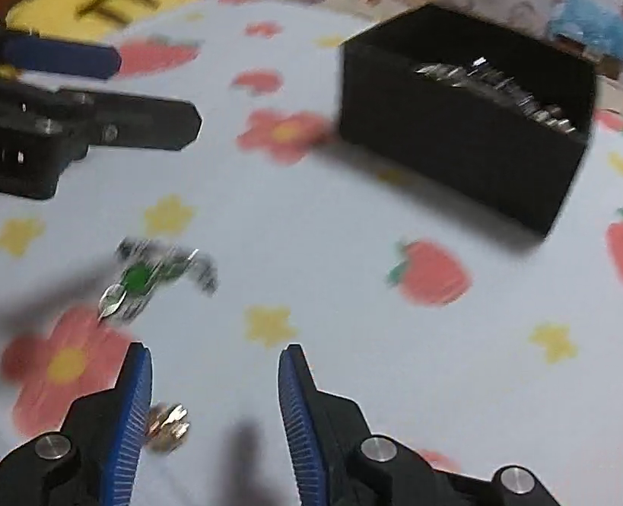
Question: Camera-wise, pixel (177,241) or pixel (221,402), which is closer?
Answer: pixel (221,402)

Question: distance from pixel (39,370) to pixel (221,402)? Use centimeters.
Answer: approximately 6.9 centimeters

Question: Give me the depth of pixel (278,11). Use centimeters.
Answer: approximately 41.5 centimeters

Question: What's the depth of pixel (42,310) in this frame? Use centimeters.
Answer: approximately 16.5 centimeters

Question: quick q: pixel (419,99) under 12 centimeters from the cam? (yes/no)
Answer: no

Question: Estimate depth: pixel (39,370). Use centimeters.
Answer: approximately 14.7 centimeters

